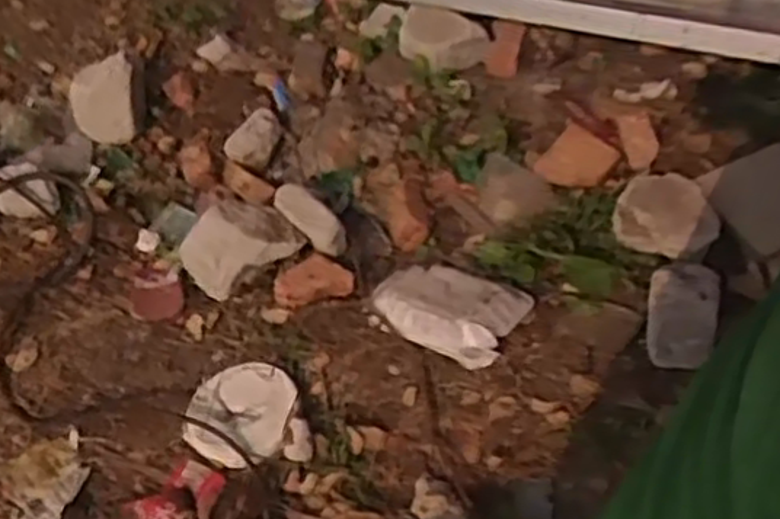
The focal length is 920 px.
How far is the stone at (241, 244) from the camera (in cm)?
117.8
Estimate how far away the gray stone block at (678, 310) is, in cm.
102.2
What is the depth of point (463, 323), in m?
1.094
